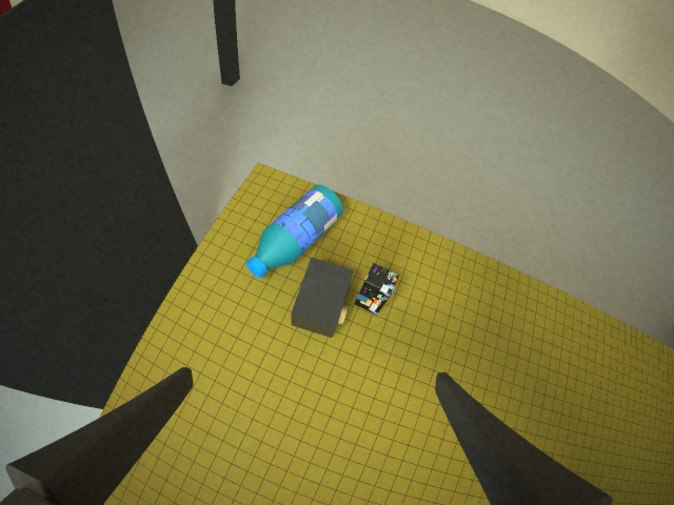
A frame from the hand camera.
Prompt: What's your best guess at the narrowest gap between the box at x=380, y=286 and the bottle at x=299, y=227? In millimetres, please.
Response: 94

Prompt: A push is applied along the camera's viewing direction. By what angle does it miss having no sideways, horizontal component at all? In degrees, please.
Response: 29

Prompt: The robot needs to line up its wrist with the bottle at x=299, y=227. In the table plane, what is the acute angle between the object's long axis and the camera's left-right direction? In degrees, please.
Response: 51

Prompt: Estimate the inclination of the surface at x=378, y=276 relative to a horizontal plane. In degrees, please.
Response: 0

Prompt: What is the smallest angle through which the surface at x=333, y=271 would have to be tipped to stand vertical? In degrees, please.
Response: 90

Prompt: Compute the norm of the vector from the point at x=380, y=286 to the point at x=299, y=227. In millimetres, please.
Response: 141

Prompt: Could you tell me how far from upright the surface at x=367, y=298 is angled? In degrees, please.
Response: 0

